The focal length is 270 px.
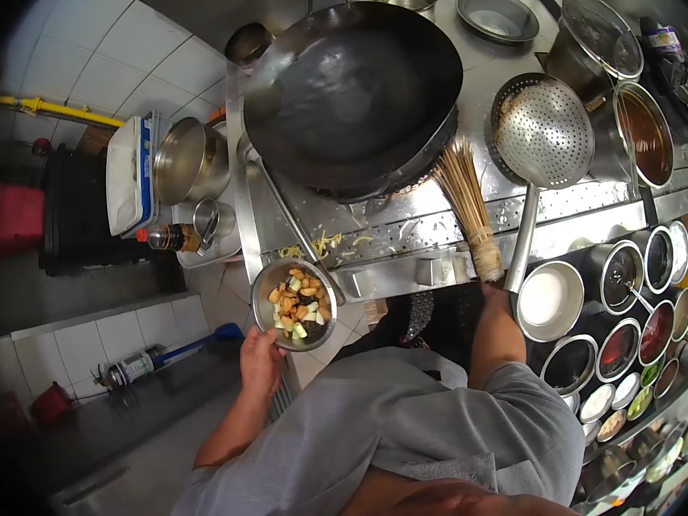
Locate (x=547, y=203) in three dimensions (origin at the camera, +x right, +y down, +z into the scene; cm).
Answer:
(47.2, -12.2, 47.1)

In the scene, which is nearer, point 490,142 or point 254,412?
point 254,412

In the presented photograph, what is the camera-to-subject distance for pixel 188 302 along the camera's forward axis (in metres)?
1.576

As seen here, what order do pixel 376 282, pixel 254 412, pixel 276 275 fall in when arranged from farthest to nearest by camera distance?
pixel 376 282, pixel 276 275, pixel 254 412

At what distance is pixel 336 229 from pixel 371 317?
828 millimetres

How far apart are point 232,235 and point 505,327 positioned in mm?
764

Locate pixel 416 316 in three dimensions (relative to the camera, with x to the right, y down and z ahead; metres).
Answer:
(0.359, 0.296, 1.260)

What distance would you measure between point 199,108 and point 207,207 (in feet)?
2.146

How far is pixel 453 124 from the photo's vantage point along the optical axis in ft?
1.644

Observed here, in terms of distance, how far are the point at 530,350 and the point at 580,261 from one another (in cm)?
24.6

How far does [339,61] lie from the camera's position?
0.493 m

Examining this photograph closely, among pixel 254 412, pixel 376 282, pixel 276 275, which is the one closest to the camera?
pixel 254 412

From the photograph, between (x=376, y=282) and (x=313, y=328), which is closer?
(x=313, y=328)

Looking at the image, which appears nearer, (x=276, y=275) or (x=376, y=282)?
(x=276, y=275)

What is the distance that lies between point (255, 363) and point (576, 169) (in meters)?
0.728

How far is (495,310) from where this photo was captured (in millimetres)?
473

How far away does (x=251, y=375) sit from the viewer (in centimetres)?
38.2

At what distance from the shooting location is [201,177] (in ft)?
2.112

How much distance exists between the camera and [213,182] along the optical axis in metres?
0.695

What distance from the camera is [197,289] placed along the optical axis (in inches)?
67.47

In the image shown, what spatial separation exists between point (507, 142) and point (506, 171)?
7.8 centimetres

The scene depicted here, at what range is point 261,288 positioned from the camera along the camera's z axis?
0.456m

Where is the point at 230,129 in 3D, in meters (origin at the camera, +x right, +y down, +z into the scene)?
(-0.343, -0.374, 0.665)
